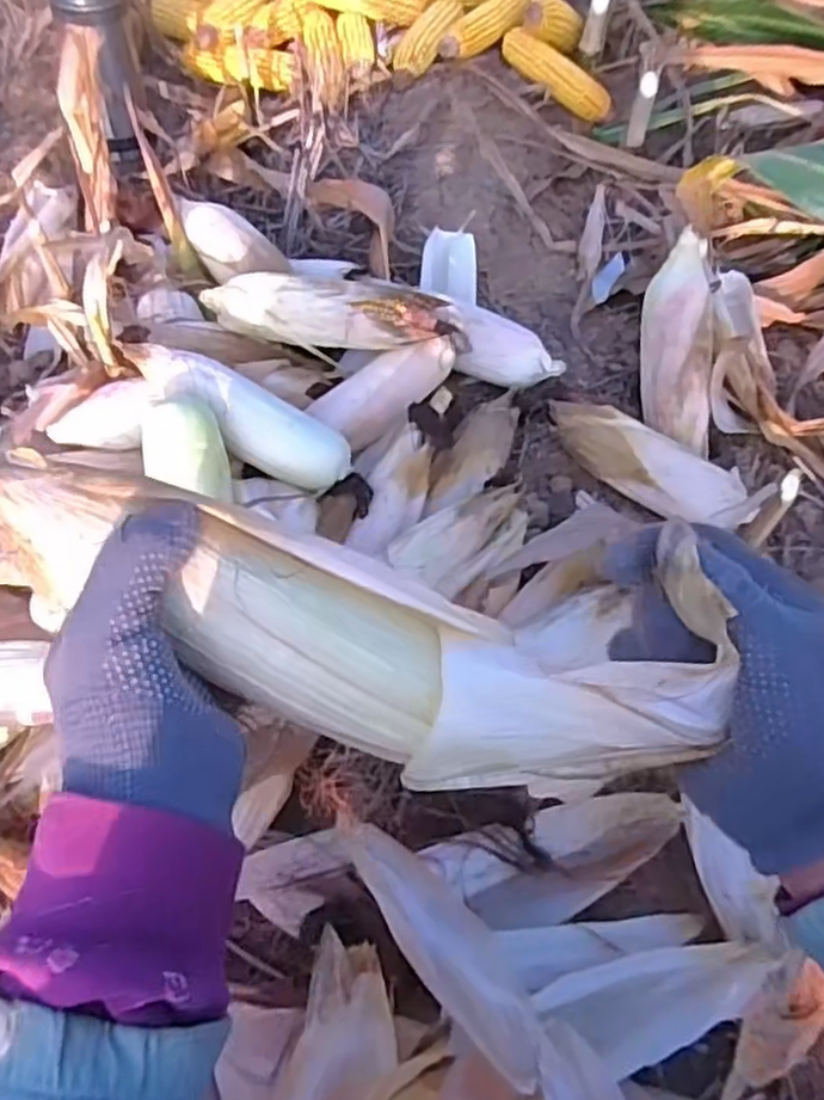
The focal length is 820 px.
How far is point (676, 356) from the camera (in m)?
0.85
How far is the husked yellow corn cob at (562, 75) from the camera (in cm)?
125.1
